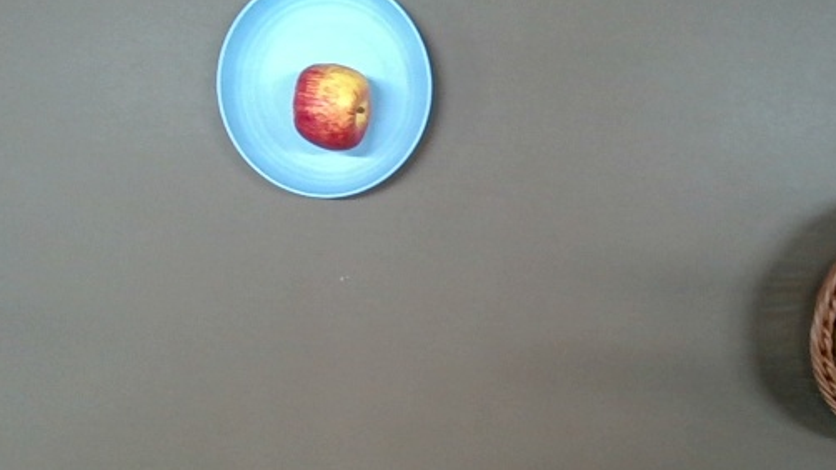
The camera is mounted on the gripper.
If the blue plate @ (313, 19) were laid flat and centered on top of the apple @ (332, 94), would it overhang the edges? yes
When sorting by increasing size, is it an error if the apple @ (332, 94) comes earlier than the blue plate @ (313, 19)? no
